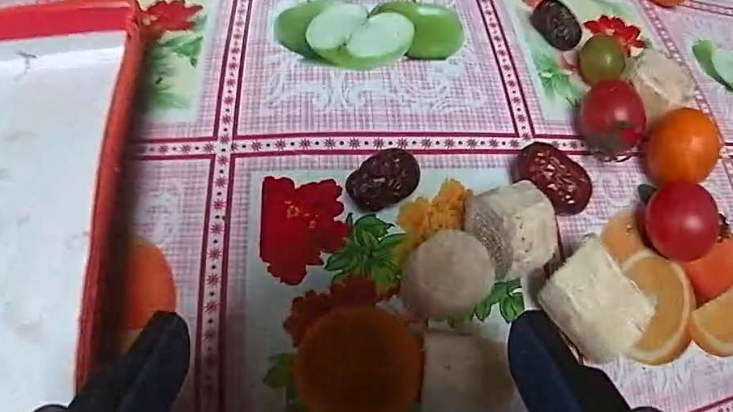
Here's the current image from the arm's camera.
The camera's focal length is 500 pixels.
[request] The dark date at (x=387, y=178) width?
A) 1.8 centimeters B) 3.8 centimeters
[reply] A)
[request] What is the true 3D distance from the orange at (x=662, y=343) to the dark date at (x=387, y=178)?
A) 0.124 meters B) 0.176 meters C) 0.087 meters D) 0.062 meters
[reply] A)
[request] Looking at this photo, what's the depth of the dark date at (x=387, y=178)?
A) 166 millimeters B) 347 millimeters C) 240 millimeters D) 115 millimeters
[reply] A)
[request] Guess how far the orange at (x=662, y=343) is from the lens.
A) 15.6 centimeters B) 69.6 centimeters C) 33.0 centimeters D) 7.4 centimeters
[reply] A)
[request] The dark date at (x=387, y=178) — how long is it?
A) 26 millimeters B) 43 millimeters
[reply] A)
